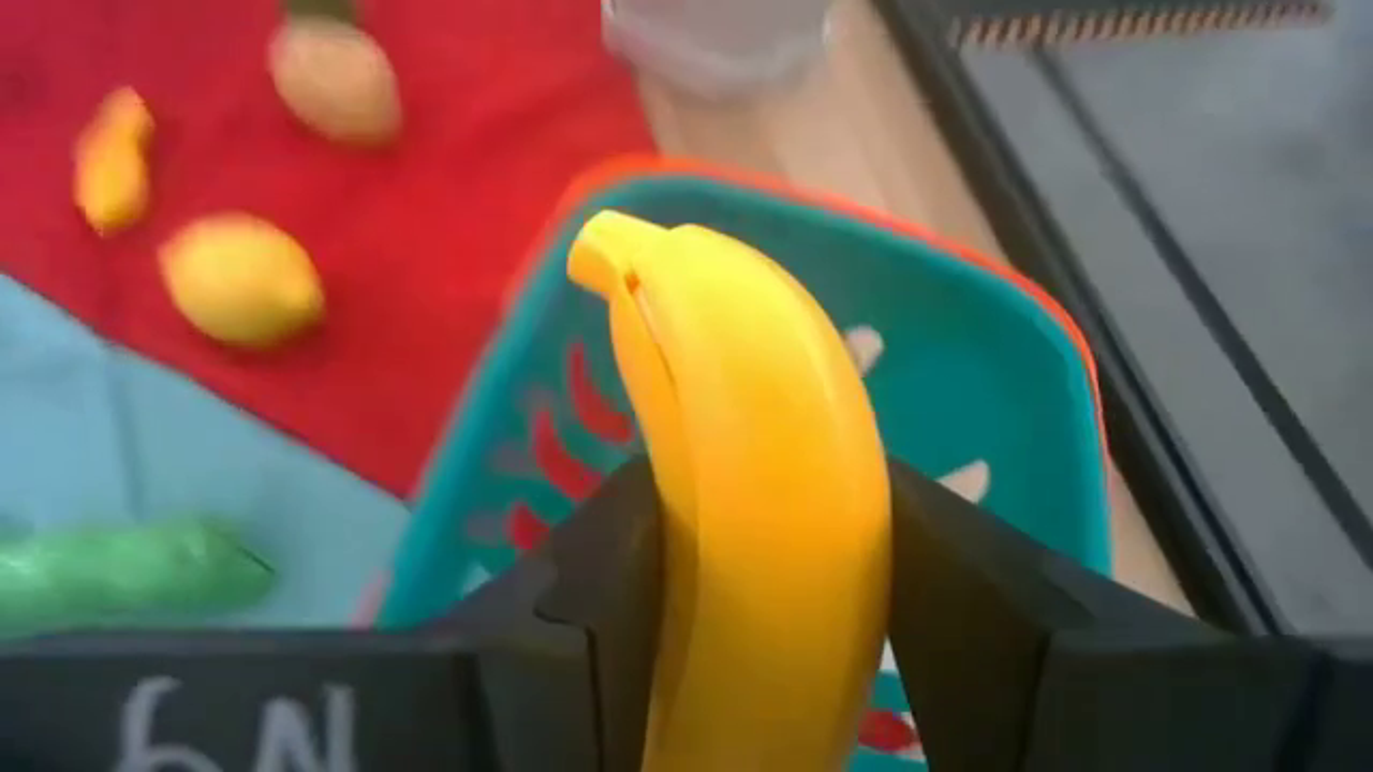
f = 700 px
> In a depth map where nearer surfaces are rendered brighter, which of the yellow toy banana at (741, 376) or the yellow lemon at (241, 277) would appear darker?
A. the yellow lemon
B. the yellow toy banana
A
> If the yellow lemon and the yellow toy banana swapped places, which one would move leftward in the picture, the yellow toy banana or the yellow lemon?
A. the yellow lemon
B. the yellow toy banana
B
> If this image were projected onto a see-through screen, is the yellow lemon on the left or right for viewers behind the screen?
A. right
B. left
A
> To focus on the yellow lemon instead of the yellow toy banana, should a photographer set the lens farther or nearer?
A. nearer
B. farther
B
